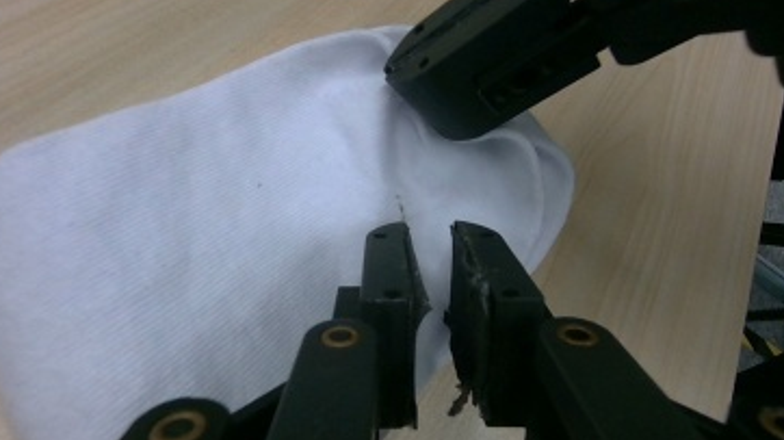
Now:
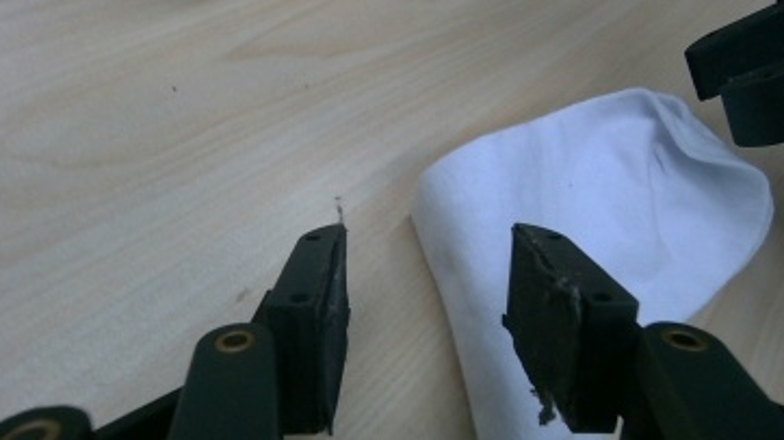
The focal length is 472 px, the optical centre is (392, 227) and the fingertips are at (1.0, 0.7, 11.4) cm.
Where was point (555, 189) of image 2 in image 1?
[229, 193]
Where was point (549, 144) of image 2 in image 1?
[211, 124]
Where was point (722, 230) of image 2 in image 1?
[503, 217]
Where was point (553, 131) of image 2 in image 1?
[221, 103]
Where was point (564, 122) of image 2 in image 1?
[244, 88]
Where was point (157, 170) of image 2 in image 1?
out of view
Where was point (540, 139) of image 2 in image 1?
[189, 119]
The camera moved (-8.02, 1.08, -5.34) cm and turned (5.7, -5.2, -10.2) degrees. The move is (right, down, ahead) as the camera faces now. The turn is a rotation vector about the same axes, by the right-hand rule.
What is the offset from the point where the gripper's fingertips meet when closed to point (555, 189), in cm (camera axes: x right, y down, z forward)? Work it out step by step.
In image 1: (229, 193)
Lens distortion: small
Corrected for the turn = (229, 193) rotated by (-5.7, 5.2, 10.2) degrees = (280, 216)
Disparity in x = 280 - 555 = -275 px
Pixels from centre = 280 - 392 = -112 px
Depth = (focal length * move right - pixels from centre * move ahead) / disparity = (472 * (-8.02) - (-112) * (-5.34)) / (-275) = (-3785.44 - 598.08) / (-275) = -4383.52 / (-275) = 15.9 cm
Right of the camera = (x - centre x) * depth / focal length = (555 - 392) * 15.9 / 472 = 5.5 cm
Down from the camera = (y - centre y) * depth / focal length = (189 - 227) * 15.9 / 472 = -1.3 cm
From the fingertips = (right, down, depth) - fingertips = (5.5, -1.3, 15.9) - (1.0, 0.7, 11.4) = (4.5, -2.0, 4.5) cm
Is that point where the fingertips would close? no
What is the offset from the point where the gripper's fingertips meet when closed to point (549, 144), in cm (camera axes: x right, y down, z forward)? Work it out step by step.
In image 1: (211, 124)
Lens distortion: small
Corrected for the turn = (211, 124) rotated by (-5.7, 5.2, 10.2) degrees = (277, 149)
Disparity in x = 277 - 549 = -272 px
Pixels from centre = 277 - 392 = -115 px
Depth = (focal length * move right - pixels from centre * move ahead) / disparity = (472 * (-8.02) - (-115) * (-5.34)) / (-272) = (-3785.44 - 614.1) / (-272) = -4399.54 / (-272) = 16.2 cm
Right of the camera = (x - centre x) * depth / focal length = (549 - 392) * 16.2 / 472 = 5.4 cm
Down from the camera = (y - centre y) * depth / focal length = (144 - 227) * 16.2 / 472 = -2.8 cm
From the fingertips = (right, down, depth) - fingertips = (5.4, -2.8, 16.2) - (1.0, 0.7, 11.4) = (4.4, -3.5, 4.8) cm
Is that point where the fingertips would close? no
